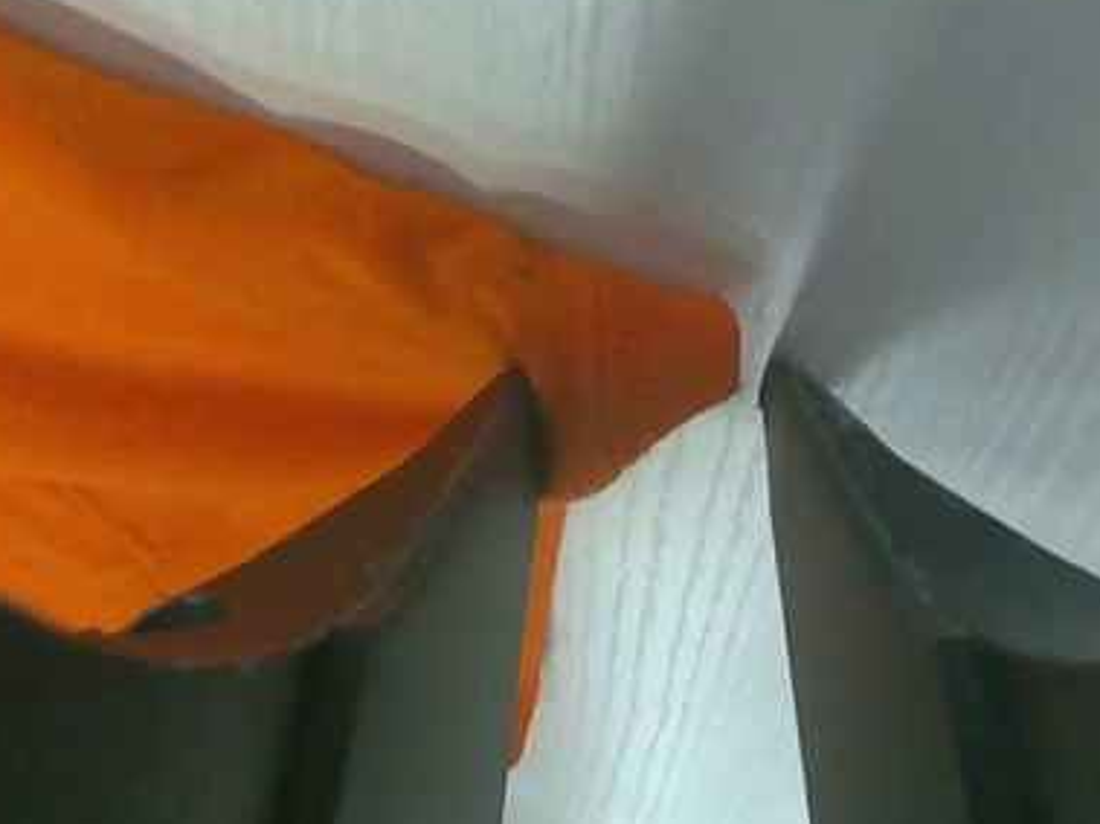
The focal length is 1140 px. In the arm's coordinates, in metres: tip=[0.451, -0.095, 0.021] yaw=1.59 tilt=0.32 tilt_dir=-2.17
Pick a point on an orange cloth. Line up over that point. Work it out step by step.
Orange cloth: at (82, 332)
Spot straight below the gripper: (652, 386)
Offset right in the image ≈ -0.089 m
Offset up in the image ≈ -0.009 m, ignoring height (the point only appears above the landing spot because of the viewpoint)
Image right, in the arm's axes = (cos(yaw), sin(yaw)) = (cos(1.59), sin(1.59)) = (-0.019, 1.000)
Image up, in the arm's axes = (-sin(yaw), cos(yaw)) = (-1.000, -0.019)
Move = offset right × image right + offset up × image up = -0.089 × (-0.019, 1.000) + (-0.009) × (-1.000, -0.019) = (0.011, -0.089) m
Target = tip + move = (0.451, -0.095) + (0.011, -0.089) = (0.462, -0.184) m
Length of the move = √(0.011² + (-0.089)²) = 0.090 m
Lined up to begin with (within 0.02 m)? 0.090 ≥ 0.02, so no
